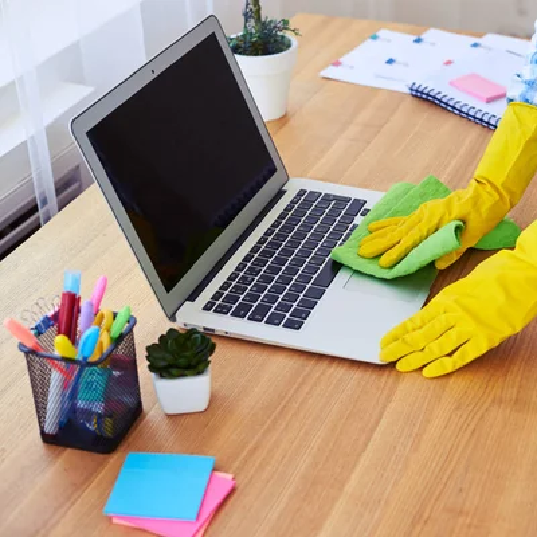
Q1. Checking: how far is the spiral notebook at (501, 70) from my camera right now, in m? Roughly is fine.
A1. 1.93 m.

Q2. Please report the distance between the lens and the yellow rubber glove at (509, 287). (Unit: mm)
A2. 1428 mm.

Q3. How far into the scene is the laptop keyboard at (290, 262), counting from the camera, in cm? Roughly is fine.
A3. 154 cm.

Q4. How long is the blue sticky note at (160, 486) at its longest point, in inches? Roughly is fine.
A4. 3 in.

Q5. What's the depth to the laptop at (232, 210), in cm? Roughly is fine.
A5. 157 cm.

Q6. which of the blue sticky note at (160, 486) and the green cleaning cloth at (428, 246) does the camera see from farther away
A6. The green cleaning cloth.

